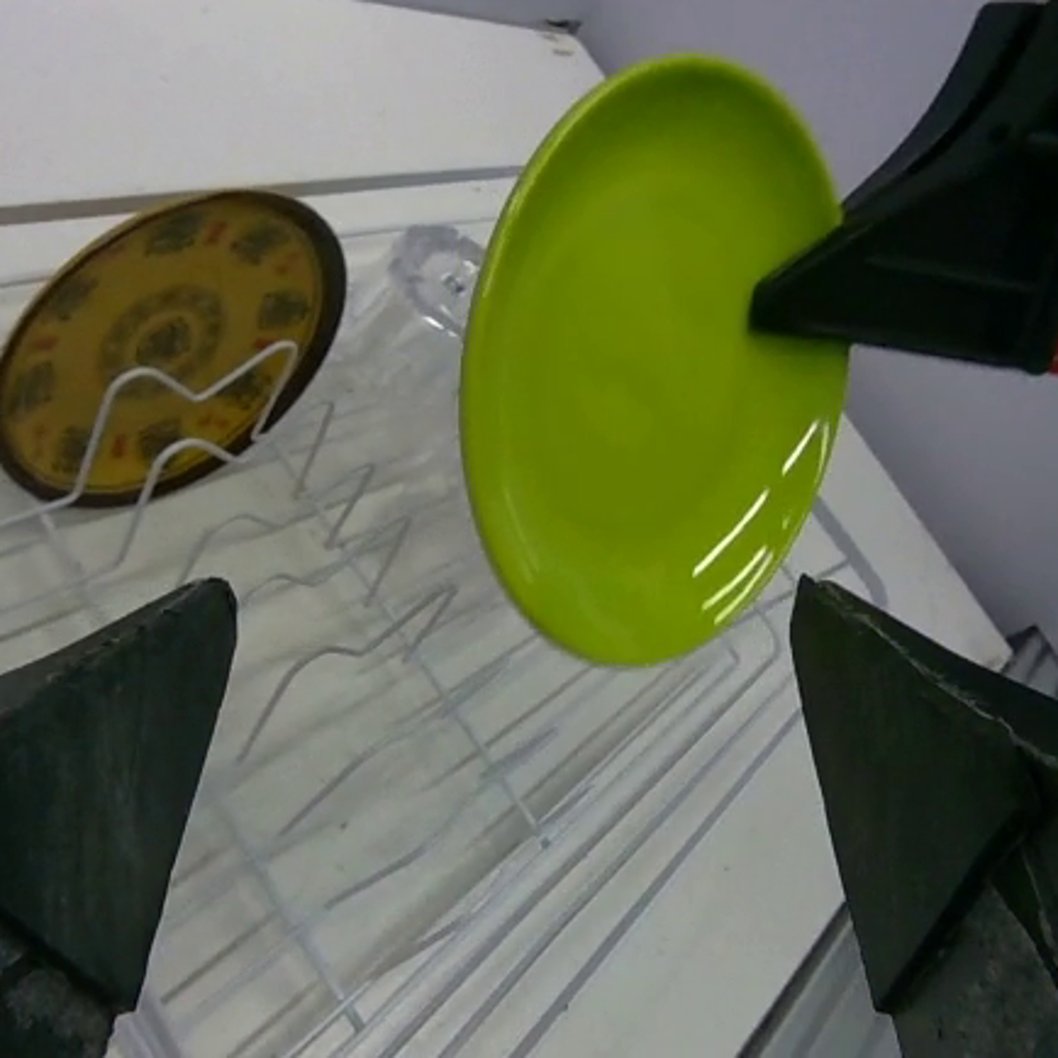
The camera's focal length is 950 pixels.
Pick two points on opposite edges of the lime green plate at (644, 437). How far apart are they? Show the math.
True size ≈ 14.5 cm
Opposite edges: (653, 62), (653, 661)
Size in pixels = 661 − 62 = 599 px
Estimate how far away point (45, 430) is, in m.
0.346
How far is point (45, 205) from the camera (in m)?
0.454
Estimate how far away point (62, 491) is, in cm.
36.6
